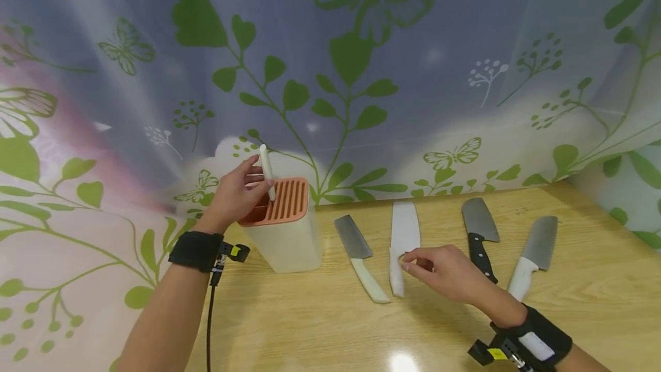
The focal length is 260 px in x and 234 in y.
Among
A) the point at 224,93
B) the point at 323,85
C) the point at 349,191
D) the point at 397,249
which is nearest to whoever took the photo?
the point at 323,85

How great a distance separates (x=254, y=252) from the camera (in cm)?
63.2

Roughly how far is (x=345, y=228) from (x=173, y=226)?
0.407 metres

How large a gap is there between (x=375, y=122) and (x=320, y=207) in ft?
1.102

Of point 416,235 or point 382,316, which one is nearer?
point 382,316

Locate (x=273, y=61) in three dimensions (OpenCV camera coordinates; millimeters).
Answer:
(-91, -223, 417)

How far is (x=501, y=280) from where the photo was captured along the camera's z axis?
497 millimetres

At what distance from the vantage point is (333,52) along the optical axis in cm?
40.4

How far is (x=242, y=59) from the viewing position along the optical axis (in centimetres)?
41.9

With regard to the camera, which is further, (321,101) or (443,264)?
(321,101)

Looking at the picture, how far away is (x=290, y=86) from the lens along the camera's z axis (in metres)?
0.448

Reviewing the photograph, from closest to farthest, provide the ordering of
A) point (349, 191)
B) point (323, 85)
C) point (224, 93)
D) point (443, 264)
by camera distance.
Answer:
point (443, 264) < point (323, 85) < point (224, 93) < point (349, 191)

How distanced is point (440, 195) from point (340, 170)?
29.5cm

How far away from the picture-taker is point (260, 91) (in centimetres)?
45.7

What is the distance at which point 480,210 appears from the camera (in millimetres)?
642

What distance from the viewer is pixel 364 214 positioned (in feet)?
2.271

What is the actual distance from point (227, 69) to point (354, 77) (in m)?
0.212

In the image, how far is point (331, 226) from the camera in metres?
0.671

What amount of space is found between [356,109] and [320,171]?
0.185m

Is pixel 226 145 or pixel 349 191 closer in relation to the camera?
pixel 226 145

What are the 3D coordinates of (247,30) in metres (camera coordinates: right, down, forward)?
(-0.124, -0.257, 0.387)

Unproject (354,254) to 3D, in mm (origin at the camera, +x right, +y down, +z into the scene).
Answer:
(54, 174, 591)

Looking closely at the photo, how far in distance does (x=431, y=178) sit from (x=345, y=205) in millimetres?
241
